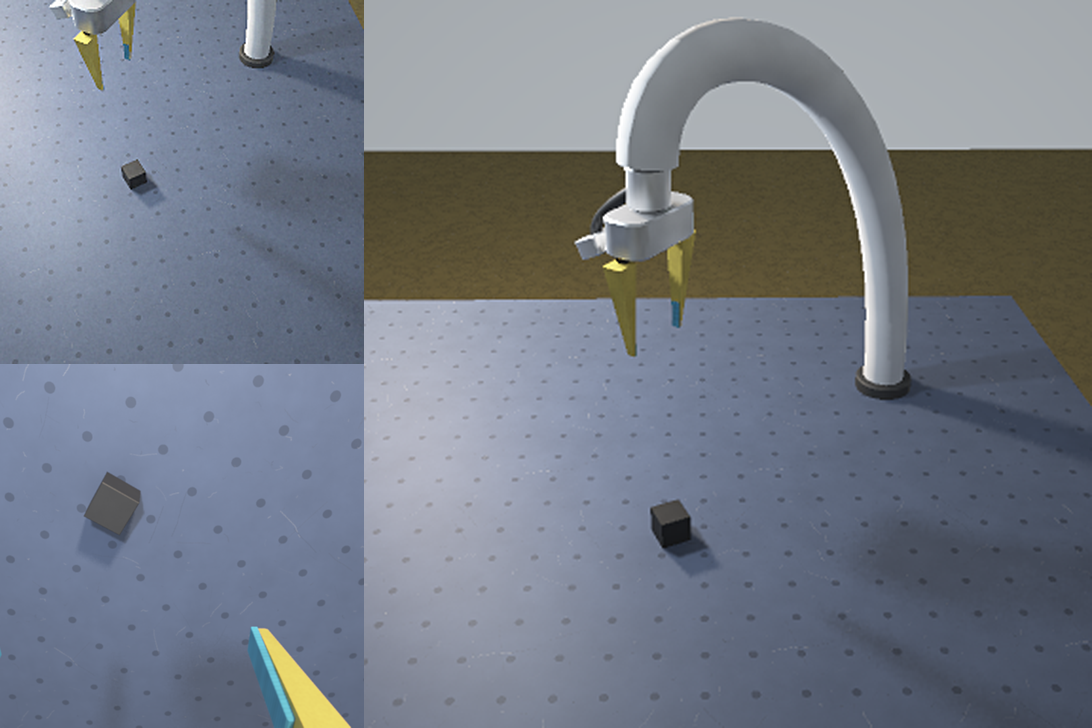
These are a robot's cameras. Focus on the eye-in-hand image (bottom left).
forward distance from the fingertips along the gripper's axis to the cube = 21.9 centimeters
the cube left/right from fingers = left by 2.7 centimeters
